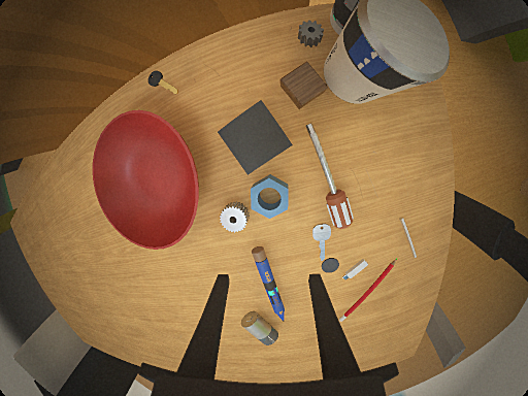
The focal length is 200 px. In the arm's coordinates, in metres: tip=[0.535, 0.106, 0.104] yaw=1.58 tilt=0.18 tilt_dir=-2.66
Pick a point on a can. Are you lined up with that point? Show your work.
Can: pixel (386, 51)
Spot straight below the gripper: (278, 199)
Offset right in the image ≈ 0.060 m
Offset up in the image ≈ 0.120 m
Image right, in the arm's axes = (cos(yaw), sin(yaw)) = (cos(1.58), sin(1.58)) = (-0.009, 1.000)
Image up, in the arm's axes = (-sin(yaw), cos(yaw)) = (-1.000, -0.009)
Move = offset right × image right + offset up × image up = 0.060 × (-0.009, 1.000) + 0.120 × (-1.000, -0.009) = (-0.121, 0.059) m
Goal = tip + move = (0.535, 0.106) + (-0.121, 0.059) = (0.414, 0.165) m
Distance to move = √((-0.121)² + 0.059²) = 0.135 m
Lined up (within 0.02 m)? 0.135 ≥ 0.02, so no
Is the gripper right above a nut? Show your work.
Nut: pixel (267, 206)
Spot straight below the gripper: (278, 199)
Offset right in the image ≈ -0.012 m
Offset up in the image ≈ -0.006 m
Image right, in the arm's axes = (cos(yaw), sin(yaw)) = (cos(1.58), sin(1.58)) = (-0.009, 1.000)
Image up, in the arm's axes = (-sin(yaw), cos(yaw)) = (-1.000, -0.009)
Move = offset right × image right + offset up × image up = -0.012 × (-0.009, 1.000) + (-0.006) × (-1.000, -0.009) = (0.006, -0.012) m
Goal = tip + move = (0.535, 0.106) + (0.006, -0.012) = (0.541, 0.094) m
Distance to move = √(0.006² + (-0.012)²) = 0.013 m
Lined up (within 0.02 m)? 0.013 < 0.02, so yes
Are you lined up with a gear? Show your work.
Gear: pixel (236, 211)
Spot straight below the gripper: (278, 199)
Offset right in the image ≈ -0.045 m
Offset up in the image ≈ -0.010 m
Image right, in the arm's axes = (cos(yaw), sin(yaw)) = (cos(1.58), sin(1.58)) = (-0.009, 1.000)
Image up, in the arm's axes = (-sin(yaw), cos(yaw)) = (-1.000, -0.009)
Move = offset right × image right + offset up × image up = -0.045 × (-0.009, 1.000) + (-0.010) × (-1.000, -0.009) = (0.010, -0.045) m
Goal = tip + move = (0.535, 0.106) + (0.010, -0.045) = (0.545, 0.061) m
Distance to move = √(0.010² + (-0.045)²) = 0.046 m
Lined up (within 0.02 m)? 0.046 ≥ 0.02, so no
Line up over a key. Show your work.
Key: pixel (322, 236)
Spot straight below the gripper: (278, 199)
Offset right in the image ≈ 0.054 m
Offset up in the image ≈ -0.045 m
Image right, in the arm's axes = (cos(yaw), sin(yaw)) = (cos(1.58), sin(1.58)) = (-0.009, 1.000)
Image up, in the arm's axes = (-sin(yaw), cos(yaw)) = (-1.000, -0.009)
Move = offset right × image right + offset up × image up = 0.054 × (-0.009, 1.000) + (-0.045) × (-1.000, -0.009) = (0.045, 0.054) m
Goal = tip + move = (0.535, 0.106) + (0.045, 0.054) = (0.580, 0.160) m
Distance to move = √(0.045² + 0.054²) = 0.070 m
Lined up before the move (within 0.02 m)? 0.070 ≥ 0.02, so no
